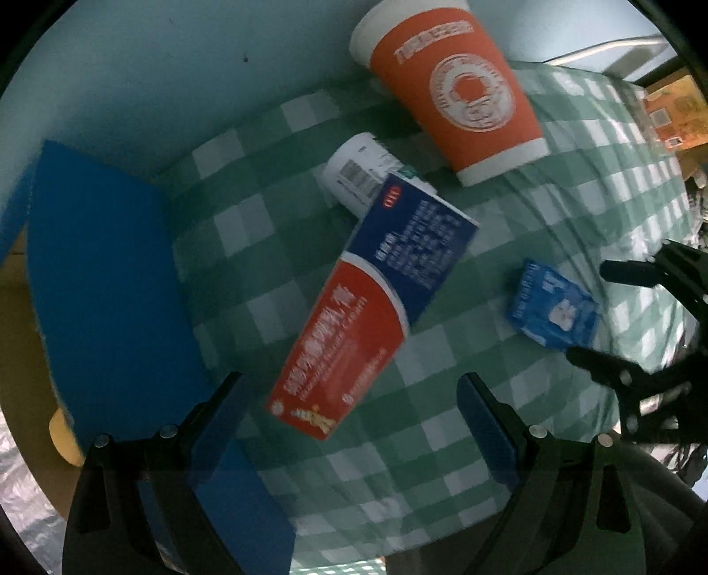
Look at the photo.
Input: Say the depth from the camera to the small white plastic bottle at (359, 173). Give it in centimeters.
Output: Maybe 12 centimeters.
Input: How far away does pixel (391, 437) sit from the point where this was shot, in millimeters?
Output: 172 millimeters, roughly.
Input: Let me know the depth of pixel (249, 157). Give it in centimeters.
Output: About 16 centimeters from the camera.
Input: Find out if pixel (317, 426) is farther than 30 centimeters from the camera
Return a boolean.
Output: false
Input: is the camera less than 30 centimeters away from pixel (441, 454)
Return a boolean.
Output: true
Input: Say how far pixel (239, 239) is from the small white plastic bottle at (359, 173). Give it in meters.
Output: Somewhere around 0.09 meters.
